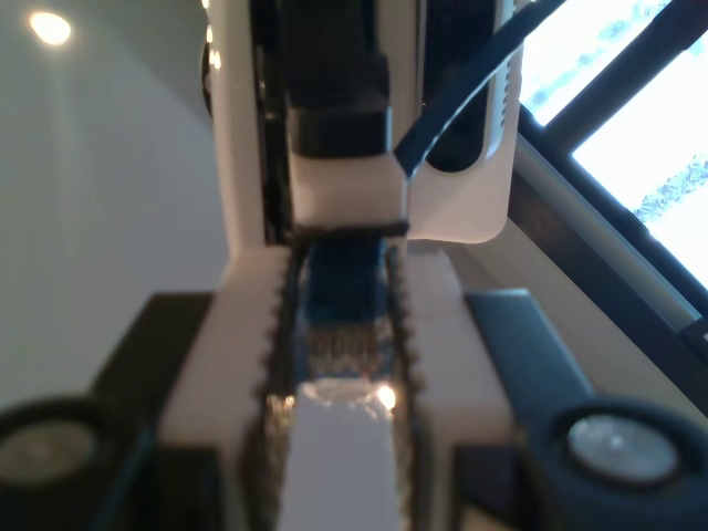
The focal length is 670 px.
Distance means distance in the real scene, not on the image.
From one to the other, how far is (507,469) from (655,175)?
2.830 metres

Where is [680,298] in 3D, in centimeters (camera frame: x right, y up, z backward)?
(129.8, -11.2, -267.8)

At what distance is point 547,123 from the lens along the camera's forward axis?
2.752 meters

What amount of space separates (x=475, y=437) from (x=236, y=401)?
28 millimetres

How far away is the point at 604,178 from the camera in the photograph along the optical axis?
270.7 cm

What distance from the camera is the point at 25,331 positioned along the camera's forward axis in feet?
5.485

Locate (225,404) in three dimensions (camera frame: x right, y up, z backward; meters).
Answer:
(-0.015, -0.016, -0.078)

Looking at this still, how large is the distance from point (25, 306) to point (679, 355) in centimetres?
228.8

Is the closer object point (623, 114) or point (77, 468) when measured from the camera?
point (77, 468)

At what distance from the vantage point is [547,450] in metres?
0.068

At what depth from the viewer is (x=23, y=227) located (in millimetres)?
1678

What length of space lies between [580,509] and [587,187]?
112.08 inches

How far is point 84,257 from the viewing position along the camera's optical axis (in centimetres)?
178.0

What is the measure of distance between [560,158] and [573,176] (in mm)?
90

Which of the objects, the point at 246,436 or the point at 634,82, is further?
the point at 634,82

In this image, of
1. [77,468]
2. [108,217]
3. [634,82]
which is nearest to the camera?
[77,468]

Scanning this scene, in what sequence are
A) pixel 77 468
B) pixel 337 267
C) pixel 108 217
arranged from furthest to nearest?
pixel 108 217 → pixel 337 267 → pixel 77 468

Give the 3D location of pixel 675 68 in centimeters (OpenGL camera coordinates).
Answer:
(119.9, 74.7, -251.5)

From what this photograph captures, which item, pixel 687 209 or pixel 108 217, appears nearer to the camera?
pixel 108 217

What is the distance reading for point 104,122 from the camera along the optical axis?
1.850 m

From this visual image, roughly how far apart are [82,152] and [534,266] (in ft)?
5.775

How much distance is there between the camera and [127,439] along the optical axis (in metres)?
0.069

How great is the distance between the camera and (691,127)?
2539mm
